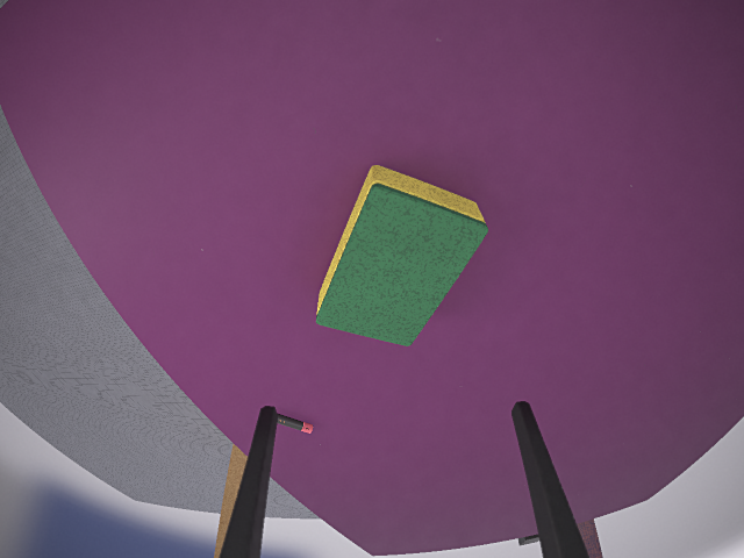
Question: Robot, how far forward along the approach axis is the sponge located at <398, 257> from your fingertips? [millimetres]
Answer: About 111 millimetres along the axis.

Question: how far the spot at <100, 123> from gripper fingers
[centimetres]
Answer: My estimate: 23.1 centimetres.

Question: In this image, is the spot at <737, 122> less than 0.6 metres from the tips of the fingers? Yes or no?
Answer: Yes

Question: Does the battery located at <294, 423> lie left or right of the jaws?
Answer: Looks like left.

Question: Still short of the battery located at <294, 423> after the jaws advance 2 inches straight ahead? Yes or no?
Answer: Yes

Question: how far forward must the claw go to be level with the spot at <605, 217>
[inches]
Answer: About 5.5 inches, forward only.

